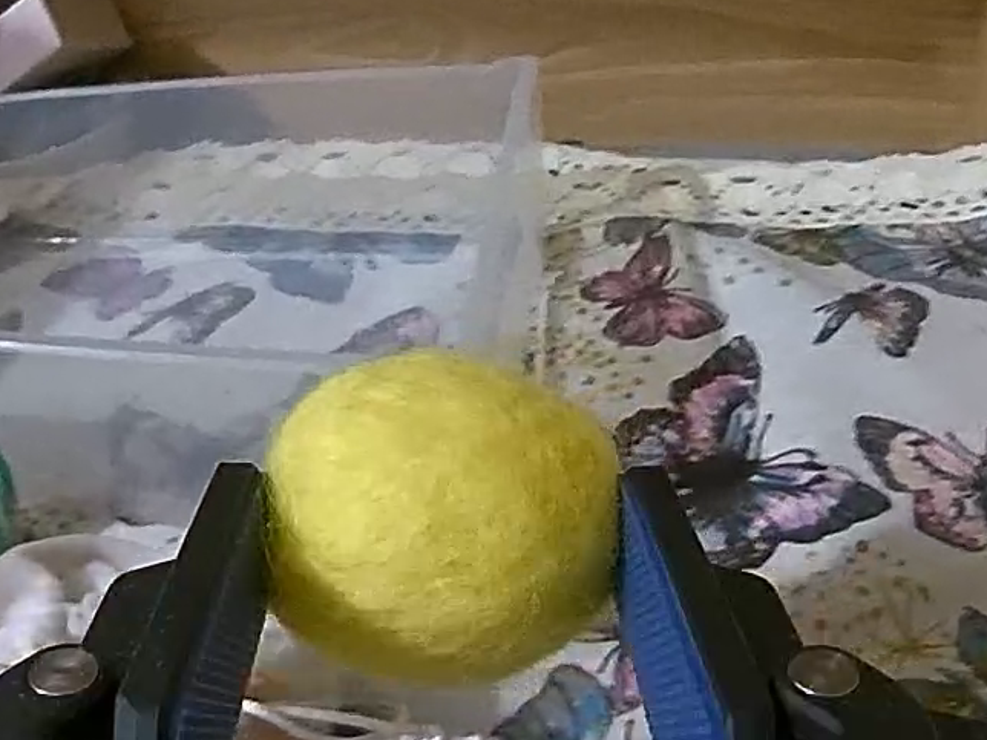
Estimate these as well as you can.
Q1. Is the box at [106, 281] nearer the camera than the yellow foam ball, or is it the reverse?
A1. The yellow foam ball.

Q2. Estimate the yellow foam ball's real width, not how big it looks in the image. [centimetres]
A2. 4.0 centimetres.

Q3. What is the distance between the yellow foam ball at [446, 523] and the box at [106, 281], measured point to point? [centimetres]
A3. 31.3 centimetres.

